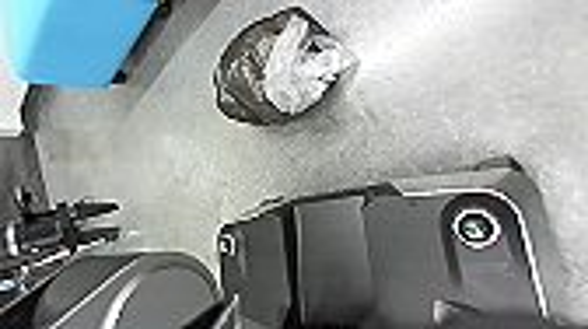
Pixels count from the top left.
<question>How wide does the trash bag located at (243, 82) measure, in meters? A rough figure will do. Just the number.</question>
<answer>0.25</answer>
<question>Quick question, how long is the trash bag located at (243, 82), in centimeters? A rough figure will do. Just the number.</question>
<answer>35</answer>
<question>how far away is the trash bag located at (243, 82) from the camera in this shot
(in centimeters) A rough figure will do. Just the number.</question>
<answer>75</answer>
